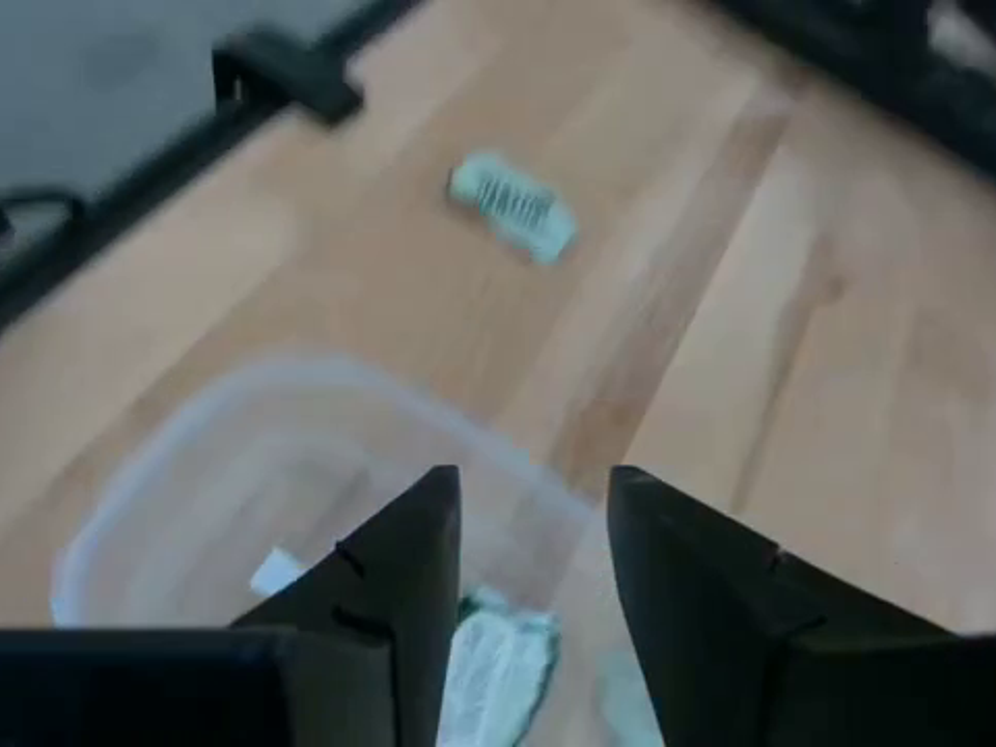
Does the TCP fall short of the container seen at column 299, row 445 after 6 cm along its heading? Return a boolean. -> True
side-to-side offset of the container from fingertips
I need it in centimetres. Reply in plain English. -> To line the gripper up with the container, it needs to move 6.2 cm left.
